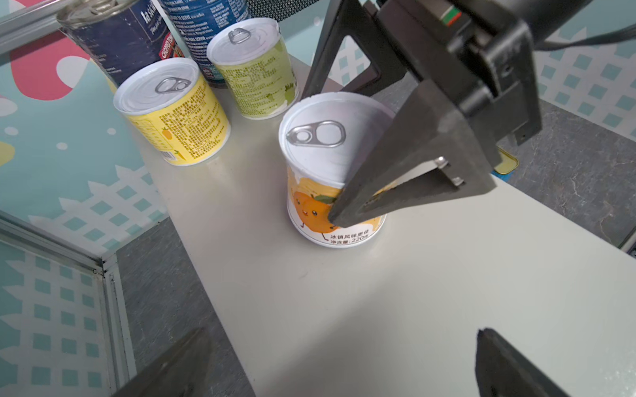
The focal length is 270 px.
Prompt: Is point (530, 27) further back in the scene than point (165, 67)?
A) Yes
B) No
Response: B

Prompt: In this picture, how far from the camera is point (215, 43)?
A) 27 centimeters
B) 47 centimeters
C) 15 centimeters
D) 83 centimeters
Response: A

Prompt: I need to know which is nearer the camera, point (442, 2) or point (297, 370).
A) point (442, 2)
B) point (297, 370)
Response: A

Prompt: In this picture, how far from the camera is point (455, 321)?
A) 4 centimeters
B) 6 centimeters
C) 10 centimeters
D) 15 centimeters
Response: D

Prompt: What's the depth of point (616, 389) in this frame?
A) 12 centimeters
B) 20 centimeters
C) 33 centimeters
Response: A

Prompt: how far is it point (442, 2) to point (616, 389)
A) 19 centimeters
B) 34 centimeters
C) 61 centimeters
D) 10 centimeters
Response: A

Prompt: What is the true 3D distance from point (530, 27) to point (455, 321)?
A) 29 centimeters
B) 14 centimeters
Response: B

